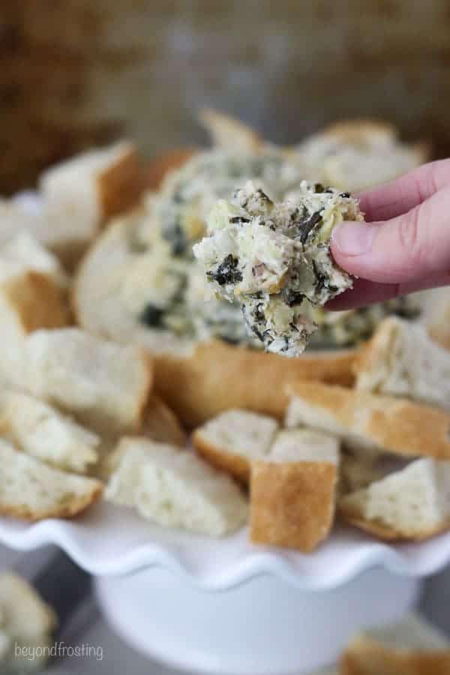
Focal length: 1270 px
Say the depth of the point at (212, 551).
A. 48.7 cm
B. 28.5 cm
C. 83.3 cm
A

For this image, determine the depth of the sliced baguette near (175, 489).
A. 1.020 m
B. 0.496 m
B

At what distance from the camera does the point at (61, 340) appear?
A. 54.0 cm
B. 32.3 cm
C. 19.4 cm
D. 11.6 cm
A

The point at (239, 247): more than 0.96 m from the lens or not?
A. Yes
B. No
B

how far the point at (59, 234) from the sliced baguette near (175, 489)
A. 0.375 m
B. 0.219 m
B

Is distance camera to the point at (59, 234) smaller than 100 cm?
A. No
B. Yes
B

